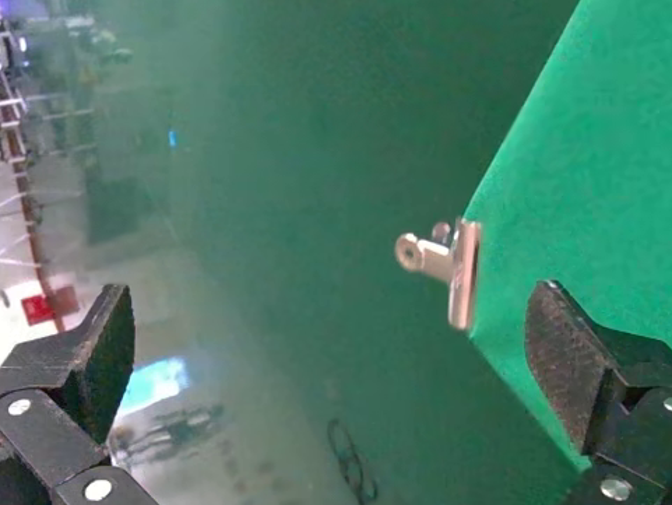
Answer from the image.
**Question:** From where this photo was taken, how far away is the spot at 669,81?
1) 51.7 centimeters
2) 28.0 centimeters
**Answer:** 2) 28.0 centimeters

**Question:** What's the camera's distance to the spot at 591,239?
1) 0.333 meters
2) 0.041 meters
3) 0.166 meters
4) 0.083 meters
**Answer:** 1) 0.333 meters

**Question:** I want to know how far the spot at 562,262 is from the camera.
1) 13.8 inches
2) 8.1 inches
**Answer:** 1) 13.8 inches

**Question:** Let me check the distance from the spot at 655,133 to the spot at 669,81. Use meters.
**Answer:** 0.024 meters.

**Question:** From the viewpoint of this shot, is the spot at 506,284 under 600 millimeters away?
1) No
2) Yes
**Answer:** 2) Yes

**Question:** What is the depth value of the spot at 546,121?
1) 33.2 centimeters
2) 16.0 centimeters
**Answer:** 1) 33.2 centimeters

